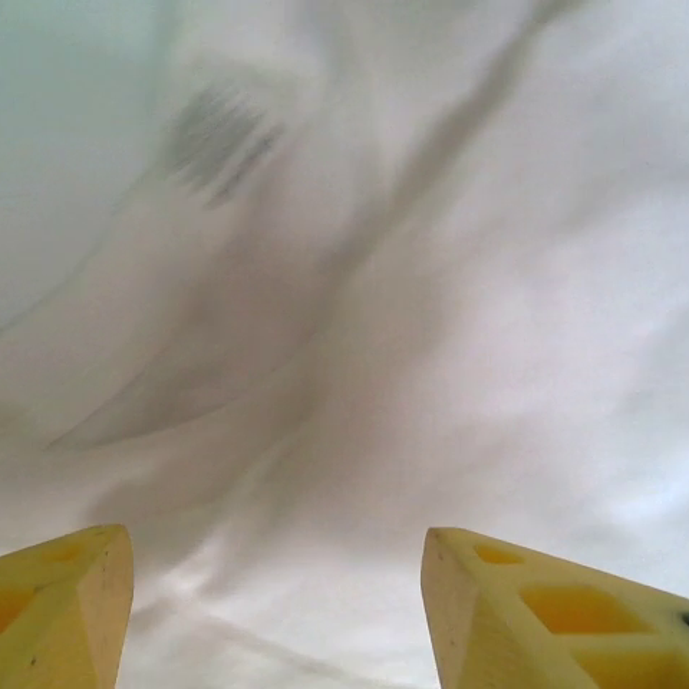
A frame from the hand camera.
(1) How far ahead of the fingertips is the white cloth @ (451,315), measured along the gripper's pointing direction?
Solution: 2.5 inches.
(2) From the wrist camera, does the white cloth @ (451,315) show up left or right of the gripper?
Solution: Right.
(3) How much do I need to move up or down, in my own frame, to center the gripper on the white cloth @ (451,315)?
Solution: Up: 0.6 inches.
